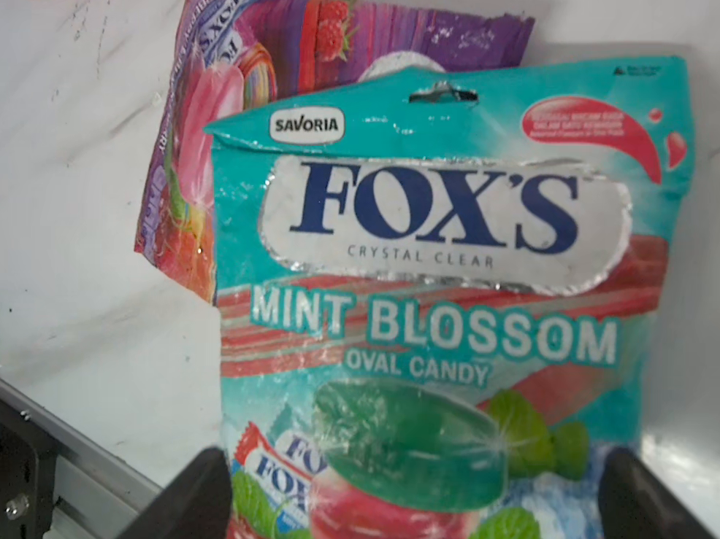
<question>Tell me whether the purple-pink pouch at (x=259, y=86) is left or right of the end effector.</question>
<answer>left</answer>
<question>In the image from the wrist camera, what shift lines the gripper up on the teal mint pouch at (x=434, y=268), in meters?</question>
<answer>0.007 meters to the right, 0.017 meters up</answer>
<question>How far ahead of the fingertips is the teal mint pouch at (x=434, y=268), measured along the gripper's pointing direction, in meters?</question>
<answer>0.040 meters</answer>
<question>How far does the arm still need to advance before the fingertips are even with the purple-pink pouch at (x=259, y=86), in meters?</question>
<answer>0.099 meters</answer>
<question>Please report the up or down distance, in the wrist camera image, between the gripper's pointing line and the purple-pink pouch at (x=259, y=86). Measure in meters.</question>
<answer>0.045 meters up</answer>
